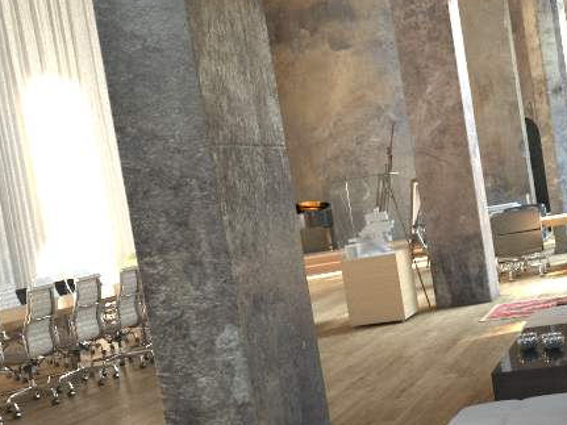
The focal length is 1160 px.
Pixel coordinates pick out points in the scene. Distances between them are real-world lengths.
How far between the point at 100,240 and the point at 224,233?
17580mm

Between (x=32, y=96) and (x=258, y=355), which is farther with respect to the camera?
(x=32, y=96)

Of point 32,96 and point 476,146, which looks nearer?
point 476,146

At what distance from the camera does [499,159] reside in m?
19.3

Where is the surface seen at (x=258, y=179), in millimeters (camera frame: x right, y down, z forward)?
(-121, -157, 5696)

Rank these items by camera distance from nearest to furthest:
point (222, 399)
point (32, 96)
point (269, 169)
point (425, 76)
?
point (222, 399) < point (269, 169) < point (425, 76) < point (32, 96)

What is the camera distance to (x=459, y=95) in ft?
41.0

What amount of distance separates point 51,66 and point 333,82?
7346 mm

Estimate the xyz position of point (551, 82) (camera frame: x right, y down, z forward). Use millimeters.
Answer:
(4181, -2014, 18150)

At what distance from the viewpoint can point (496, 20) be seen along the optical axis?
19.2 metres

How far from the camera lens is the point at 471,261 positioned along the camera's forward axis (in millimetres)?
12511

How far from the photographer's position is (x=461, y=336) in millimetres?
9987

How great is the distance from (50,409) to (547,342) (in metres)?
5.02

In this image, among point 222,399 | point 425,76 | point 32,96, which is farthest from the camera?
point 32,96

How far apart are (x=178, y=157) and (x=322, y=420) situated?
1.75 metres

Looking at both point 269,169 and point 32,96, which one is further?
point 32,96

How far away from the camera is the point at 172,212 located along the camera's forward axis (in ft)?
17.1

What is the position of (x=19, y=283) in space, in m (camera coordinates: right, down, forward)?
(-4.41, 1.20, 19.37)

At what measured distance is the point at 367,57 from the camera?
87.1 ft

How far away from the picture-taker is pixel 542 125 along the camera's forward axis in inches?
720

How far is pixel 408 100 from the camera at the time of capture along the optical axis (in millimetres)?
12652

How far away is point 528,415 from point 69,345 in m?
6.93

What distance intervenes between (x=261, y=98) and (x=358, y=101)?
20.8 metres
